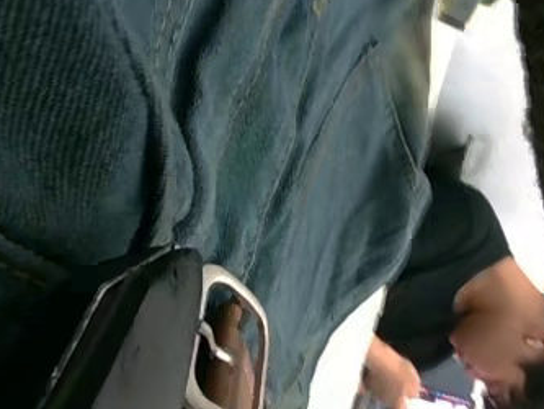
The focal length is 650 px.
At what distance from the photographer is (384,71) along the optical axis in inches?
10.53

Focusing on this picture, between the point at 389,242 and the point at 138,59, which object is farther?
the point at 389,242

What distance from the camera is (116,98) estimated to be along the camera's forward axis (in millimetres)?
91

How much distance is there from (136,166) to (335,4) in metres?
0.12

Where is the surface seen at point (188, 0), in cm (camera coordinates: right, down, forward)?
(-1.4, -3.5, 11.9)

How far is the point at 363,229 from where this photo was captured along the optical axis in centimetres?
30.1

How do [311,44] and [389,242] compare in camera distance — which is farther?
[389,242]

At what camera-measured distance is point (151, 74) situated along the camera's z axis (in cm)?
9.6

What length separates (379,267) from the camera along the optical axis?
31.0 cm

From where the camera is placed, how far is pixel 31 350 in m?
0.07

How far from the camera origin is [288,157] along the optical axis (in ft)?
0.58

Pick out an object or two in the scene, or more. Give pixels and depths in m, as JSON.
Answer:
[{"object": "silver buckle", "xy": [236, 349], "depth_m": 0.137}]

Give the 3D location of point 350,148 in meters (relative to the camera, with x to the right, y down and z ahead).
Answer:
(0.031, -0.022, 0.253)

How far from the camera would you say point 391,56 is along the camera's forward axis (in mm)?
269

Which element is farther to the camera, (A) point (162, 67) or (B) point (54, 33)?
(A) point (162, 67)

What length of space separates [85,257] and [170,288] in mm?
21

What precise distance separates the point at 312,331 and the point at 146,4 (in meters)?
0.20

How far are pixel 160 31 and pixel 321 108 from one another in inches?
3.97
